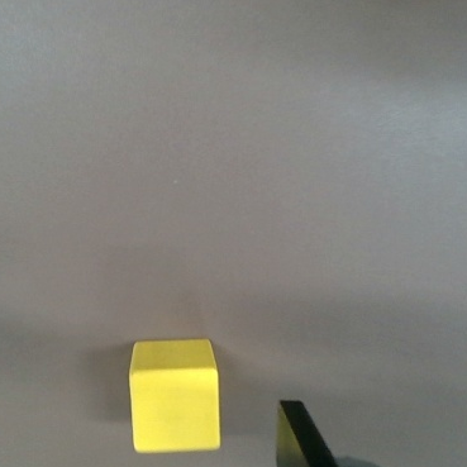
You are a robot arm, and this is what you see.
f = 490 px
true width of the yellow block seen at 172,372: 4.8 centimetres.
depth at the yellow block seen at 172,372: 26.8 centimetres.
